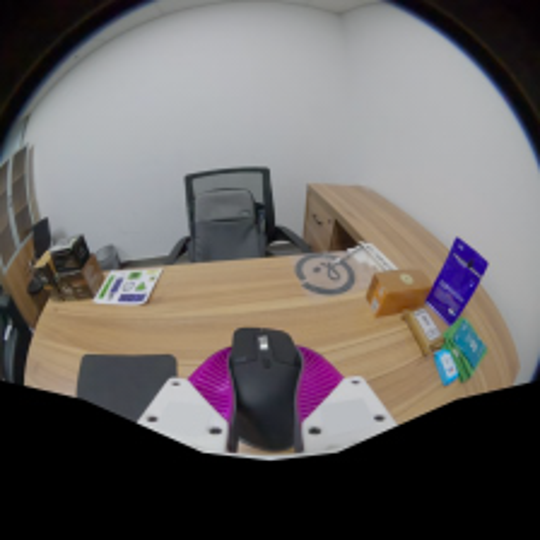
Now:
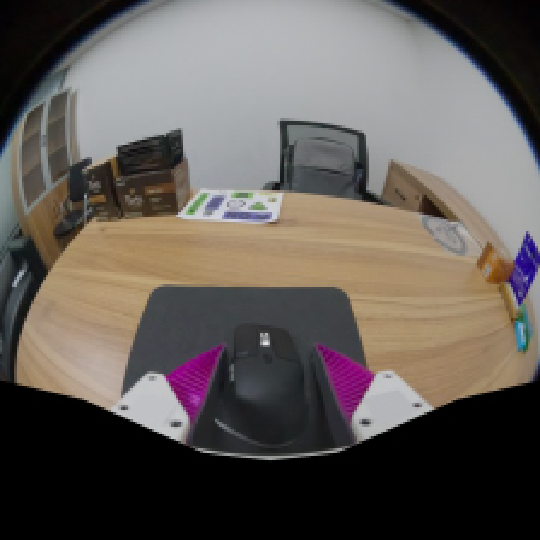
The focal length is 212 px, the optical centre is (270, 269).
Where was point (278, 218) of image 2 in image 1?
[148, 299]
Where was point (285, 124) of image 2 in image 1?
[191, 178]
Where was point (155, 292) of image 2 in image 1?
[83, 359]
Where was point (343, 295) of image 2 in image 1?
[173, 361]
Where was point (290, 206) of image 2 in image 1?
[164, 282]
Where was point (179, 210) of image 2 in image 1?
[95, 295]
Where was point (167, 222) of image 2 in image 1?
[88, 306]
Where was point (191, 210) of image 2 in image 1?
[102, 295]
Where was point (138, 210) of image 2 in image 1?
[72, 296]
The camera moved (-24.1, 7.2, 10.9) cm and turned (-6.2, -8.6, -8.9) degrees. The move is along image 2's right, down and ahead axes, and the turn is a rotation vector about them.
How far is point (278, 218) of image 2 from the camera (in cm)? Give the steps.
In image 1: (148, 299)
Lens distortion: too large to triangulate
Depth by eye ≈ 39.2 cm
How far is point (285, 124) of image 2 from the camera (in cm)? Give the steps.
In image 1: (191, 178)
Lens distortion: too large to triangulate
Depth by eye ≈ 78.4 cm
